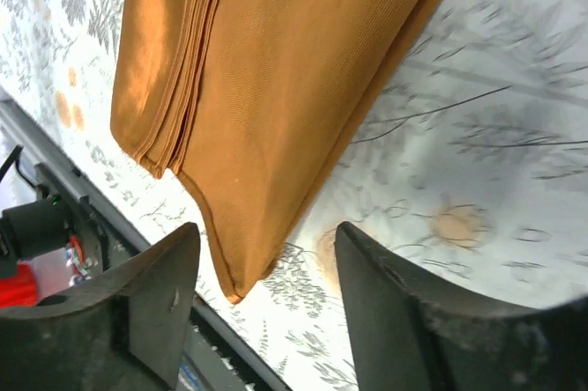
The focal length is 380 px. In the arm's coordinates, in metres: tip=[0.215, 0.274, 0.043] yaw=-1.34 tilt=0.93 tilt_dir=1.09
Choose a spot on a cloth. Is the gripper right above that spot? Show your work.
Cloth: at (264, 51)
Going straight down, the gripper lands at: (330, 203)
Offset right in the image ≈ -0.033 m
Offset up in the image ≈ 0.067 m
Image right, in the arm's axes = (cos(yaw), sin(yaw)) = (cos(-1.34), sin(-1.34)) = (0.229, -0.973)
Image up, in the arm's axes = (-sin(yaw), cos(yaw)) = (0.973, 0.229)
Move = offset right * image right + offset up * image up = -0.033 * (0.229, -0.973) + 0.067 * (0.973, 0.229) = (0.058, 0.047) m
Target = tip + move = (0.215, 0.274) + (0.058, 0.047) = (0.273, 0.321) m
Length of the move = sqrt(0.058^2 + 0.047^2) = 0.075 m
Lined up (within 0.02 m)? 0.075 >= 0.02, so no
